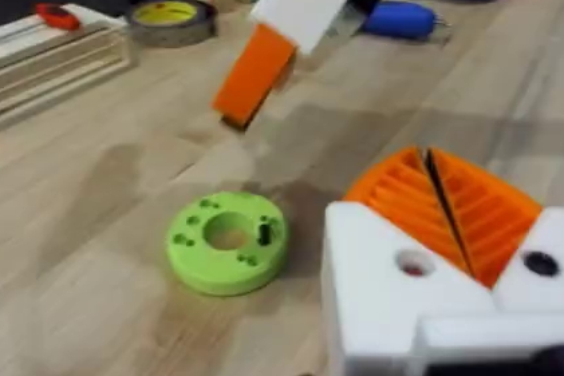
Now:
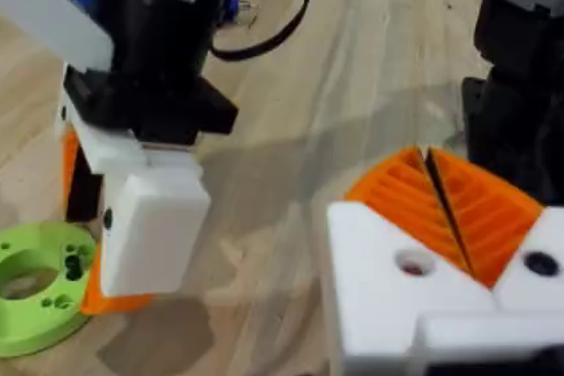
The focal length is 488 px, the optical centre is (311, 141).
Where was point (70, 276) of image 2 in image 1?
[260, 241]
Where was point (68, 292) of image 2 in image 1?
[257, 254]
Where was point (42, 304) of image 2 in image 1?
[237, 258]
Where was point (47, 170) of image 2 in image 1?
[252, 151]
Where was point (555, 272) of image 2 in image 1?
on the gripper
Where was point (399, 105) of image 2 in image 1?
out of view
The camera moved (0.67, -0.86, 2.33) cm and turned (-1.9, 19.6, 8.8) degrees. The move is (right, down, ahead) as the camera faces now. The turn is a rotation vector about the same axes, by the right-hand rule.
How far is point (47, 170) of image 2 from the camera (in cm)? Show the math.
Match in image 1: (252, 151)
Lens distortion: small
Corrected for the turn = (252, 151) rotated by (1.9, -19.6, -8.8) degrees = (70, 159)
Parallax in x = 70 - 47 = 23 px
Pixels from centre = 70 - 311 = -241 px
Depth = (focal length * move right - pixels from centre * move ahead) / parallax = (488 * 0.67 - (-241) * 2.33) / 23 = (326.96 - (-561.53)) / 23 = 888.49 / 23 = 38.6 cm
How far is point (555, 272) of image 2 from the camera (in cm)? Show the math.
Match in image 1: it moves with the camera, so can't triangulate
Estimated depth: about 13.2 cm
